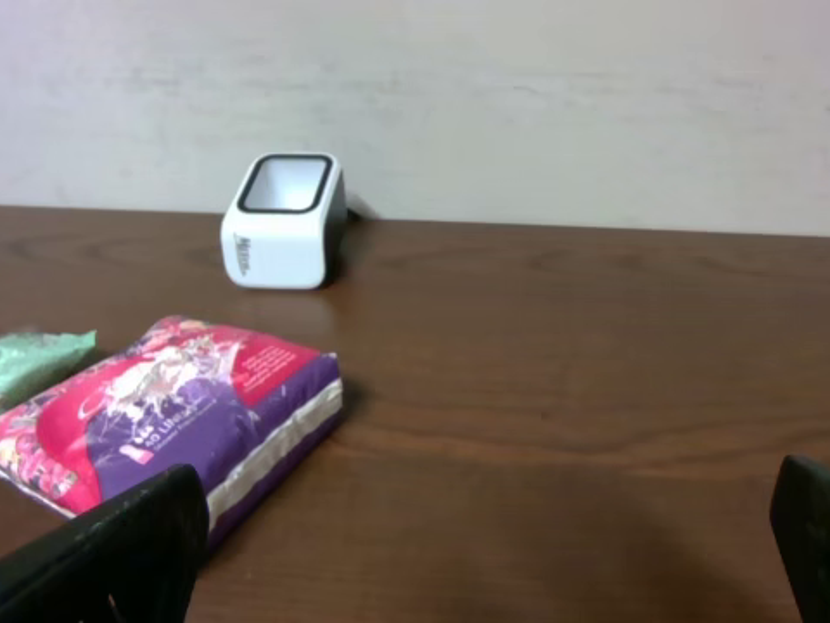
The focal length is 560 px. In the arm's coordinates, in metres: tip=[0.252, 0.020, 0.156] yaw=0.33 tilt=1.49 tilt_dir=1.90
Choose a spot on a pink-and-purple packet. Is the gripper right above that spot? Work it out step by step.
Pink-and-purple packet: pixel (215, 398)
Where the gripper would land: below the image
Offset right in the image ≈ -0.132 m
Offset up in the image ≈ 0.151 m
Image right, in the arm's axes = (cos(yaw), sin(yaw)) = (cos(0.33), sin(0.33)) = (0.946, 0.324)
Image up, in the arm's axes = (-sin(yaw), cos(yaw)) = (-0.324, 0.946)
Move = offset right × image right + offset up × image up = -0.132 × (0.946, 0.324) + 0.151 × (-0.324, 0.946) = (-0.174, 0.100) m
Goal = tip + move = (0.252, 0.020) + (-0.174, 0.100) = (0.078, 0.120) m
Distance to move = √((-0.174)² + 0.100²) = 0.201 m
Lined up (within 0.02 m)? 0.201 ≥ 0.02, so no
